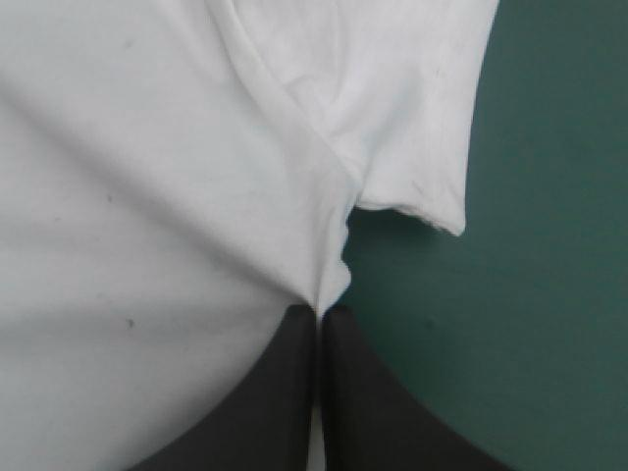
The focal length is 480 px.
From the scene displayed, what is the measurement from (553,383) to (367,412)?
0.178 meters

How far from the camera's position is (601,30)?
0.758ft

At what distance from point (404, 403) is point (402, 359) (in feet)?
0.494

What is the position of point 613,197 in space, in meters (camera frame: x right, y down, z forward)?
(0.137, -0.007, 0.223)

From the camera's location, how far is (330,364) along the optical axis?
95mm

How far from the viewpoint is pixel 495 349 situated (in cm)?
21.9

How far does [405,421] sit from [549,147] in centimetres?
19.3

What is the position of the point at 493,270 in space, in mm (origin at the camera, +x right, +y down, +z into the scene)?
(83, 26, 223)

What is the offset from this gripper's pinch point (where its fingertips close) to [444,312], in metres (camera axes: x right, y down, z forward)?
(0.058, 0.013, 0.100)

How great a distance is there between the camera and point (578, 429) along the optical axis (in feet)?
0.700

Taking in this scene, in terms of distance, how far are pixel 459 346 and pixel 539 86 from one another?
12.7 cm

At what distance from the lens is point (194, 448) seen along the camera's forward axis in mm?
63

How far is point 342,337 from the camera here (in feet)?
0.328

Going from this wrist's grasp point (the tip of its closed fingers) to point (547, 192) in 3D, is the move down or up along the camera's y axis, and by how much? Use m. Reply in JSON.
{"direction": "up", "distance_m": 0.041}

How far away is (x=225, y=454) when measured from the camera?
6.2 cm

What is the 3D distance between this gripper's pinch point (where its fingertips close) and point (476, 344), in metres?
0.124

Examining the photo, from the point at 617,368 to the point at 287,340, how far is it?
0.187 m

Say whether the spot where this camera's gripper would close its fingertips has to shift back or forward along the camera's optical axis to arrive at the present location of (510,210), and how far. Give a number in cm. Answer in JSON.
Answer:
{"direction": "forward", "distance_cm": 10.4}

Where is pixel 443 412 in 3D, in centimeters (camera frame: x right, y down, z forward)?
(5.8, 8.9, 21.7)

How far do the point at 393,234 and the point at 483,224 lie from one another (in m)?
0.041

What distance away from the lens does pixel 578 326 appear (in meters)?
0.218

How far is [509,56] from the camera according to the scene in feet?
0.770
